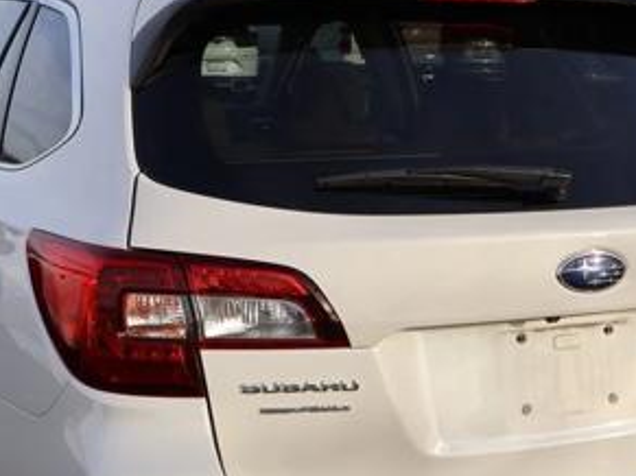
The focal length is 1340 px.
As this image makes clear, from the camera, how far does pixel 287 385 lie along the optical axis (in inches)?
93.6

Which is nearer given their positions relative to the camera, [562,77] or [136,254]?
[136,254]

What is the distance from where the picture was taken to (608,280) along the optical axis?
2575 mm

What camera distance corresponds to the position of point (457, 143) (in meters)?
2.74

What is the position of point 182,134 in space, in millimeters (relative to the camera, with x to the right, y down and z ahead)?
(-257, -197, 2556)

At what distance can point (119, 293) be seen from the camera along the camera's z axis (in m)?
2.39

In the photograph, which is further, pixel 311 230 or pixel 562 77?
pixel 562 77

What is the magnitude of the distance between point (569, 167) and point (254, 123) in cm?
65

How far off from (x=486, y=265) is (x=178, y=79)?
0.71 meters

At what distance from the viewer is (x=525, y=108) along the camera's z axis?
282 centimetres

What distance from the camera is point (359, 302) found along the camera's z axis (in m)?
2.40

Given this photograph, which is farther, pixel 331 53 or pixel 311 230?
pixel 331 53

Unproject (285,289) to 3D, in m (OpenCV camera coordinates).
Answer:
(-0.06, 0.09, 2.38)

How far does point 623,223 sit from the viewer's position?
2625 mm

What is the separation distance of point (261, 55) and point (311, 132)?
0.67 feet

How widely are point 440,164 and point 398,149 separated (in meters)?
0.10

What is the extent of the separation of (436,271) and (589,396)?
0.43m

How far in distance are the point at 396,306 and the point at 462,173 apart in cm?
34

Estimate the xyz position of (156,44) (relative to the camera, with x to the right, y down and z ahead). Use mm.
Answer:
(-315, -377, 2637)

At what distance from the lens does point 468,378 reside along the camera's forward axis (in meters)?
2.50

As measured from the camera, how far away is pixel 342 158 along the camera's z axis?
2.62 meters
